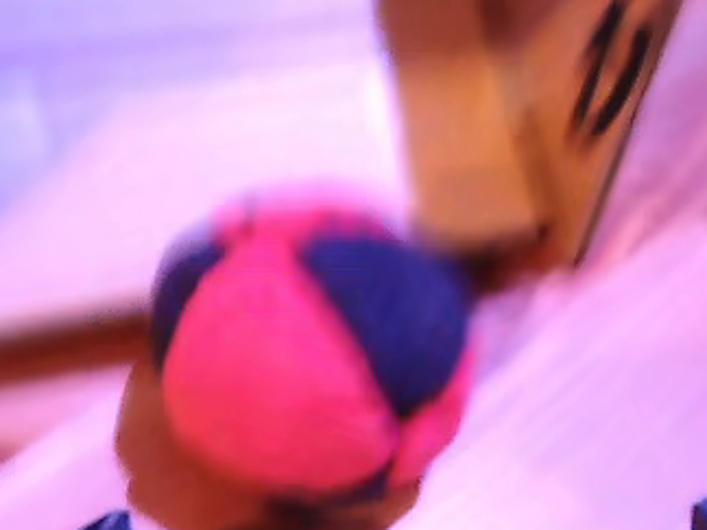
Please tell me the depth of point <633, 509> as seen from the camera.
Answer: Maybe 17.6 cm.
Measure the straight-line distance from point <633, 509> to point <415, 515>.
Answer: About 4.0 cm.
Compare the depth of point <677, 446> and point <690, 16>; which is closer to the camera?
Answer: Point <677, 446>, it seems.
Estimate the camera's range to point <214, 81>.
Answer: Roughly 19.3 cm from the viewpoint.
